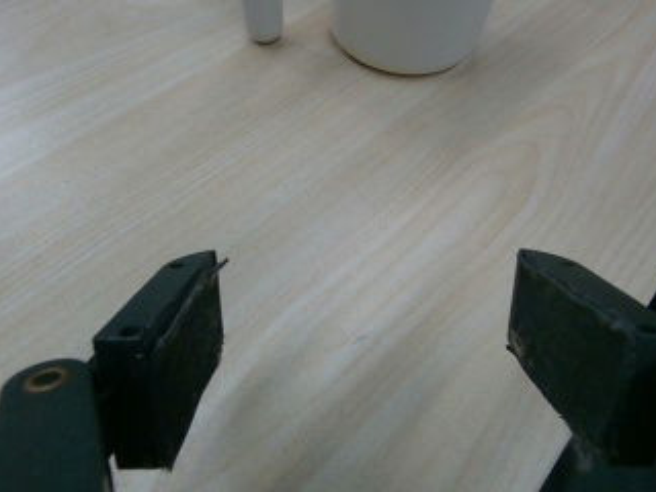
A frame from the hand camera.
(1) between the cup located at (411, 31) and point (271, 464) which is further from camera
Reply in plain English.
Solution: The cup located at (411, 31), by depth.
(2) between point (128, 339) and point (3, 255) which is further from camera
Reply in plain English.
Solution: Point (3, 255), by depth.
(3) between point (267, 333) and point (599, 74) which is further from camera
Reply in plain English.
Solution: Point (599, 74), by depth.
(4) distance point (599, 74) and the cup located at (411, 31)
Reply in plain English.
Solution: It comes to 9.8 cm.
